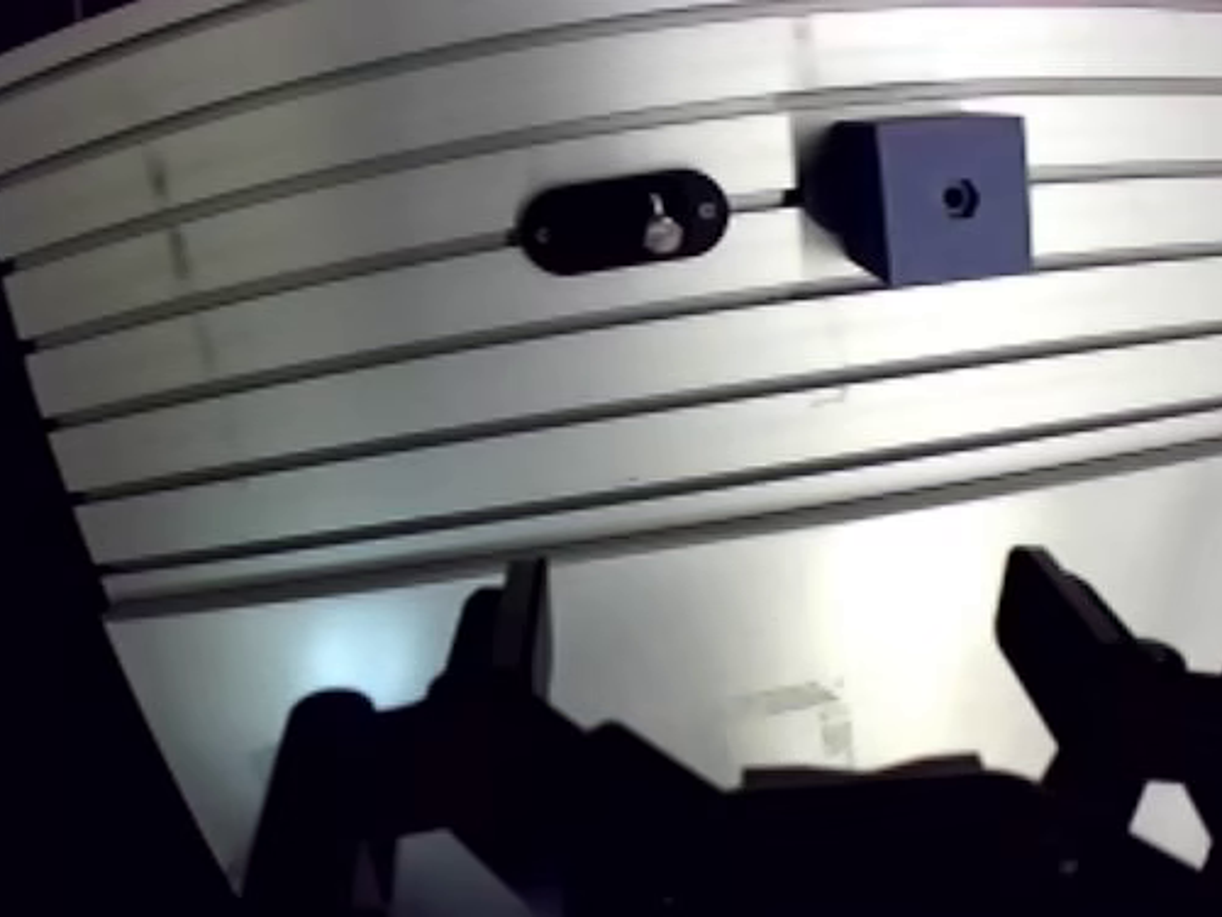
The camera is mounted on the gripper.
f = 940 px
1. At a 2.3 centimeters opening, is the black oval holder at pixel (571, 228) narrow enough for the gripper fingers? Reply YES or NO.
NO.
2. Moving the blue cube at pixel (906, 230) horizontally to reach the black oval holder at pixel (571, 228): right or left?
Left.
